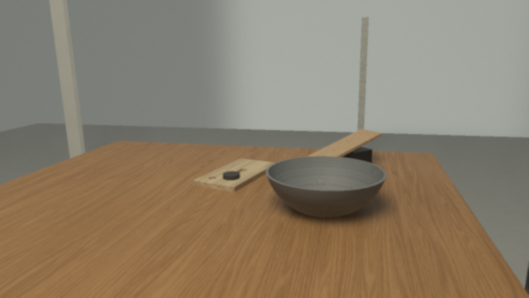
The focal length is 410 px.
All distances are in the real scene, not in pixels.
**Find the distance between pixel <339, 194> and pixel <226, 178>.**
21 centimetres

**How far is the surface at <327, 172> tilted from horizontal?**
58°

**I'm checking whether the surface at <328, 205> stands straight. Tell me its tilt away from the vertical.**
33°

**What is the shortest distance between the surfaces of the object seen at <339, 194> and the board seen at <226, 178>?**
7 centimetres

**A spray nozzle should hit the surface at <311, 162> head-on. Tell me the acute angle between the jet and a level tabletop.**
21°

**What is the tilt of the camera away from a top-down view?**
76°

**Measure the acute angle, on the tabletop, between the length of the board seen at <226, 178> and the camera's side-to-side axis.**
63°

